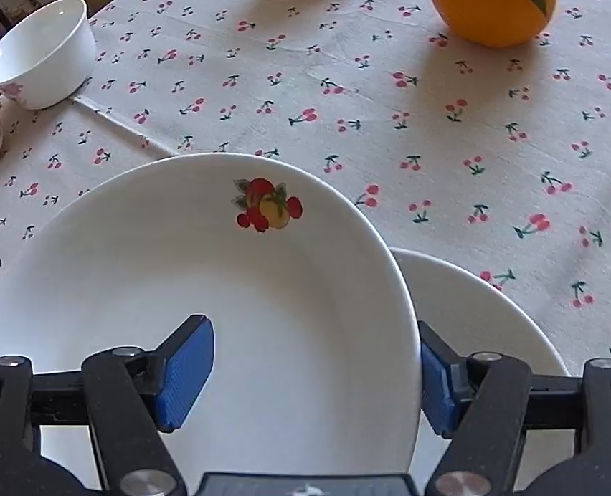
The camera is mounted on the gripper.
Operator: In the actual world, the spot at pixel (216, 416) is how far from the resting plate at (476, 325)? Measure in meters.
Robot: ~0.090 m
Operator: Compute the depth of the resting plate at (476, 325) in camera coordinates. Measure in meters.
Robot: Around 0.173 m.
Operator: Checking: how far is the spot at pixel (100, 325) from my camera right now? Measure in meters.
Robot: It's about 0.183 m away.
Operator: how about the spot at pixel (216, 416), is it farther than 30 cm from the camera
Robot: no
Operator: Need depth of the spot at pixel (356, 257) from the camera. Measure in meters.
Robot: That's 0.149 m.
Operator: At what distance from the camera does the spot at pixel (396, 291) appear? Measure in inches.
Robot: Looks like 5.3 in.
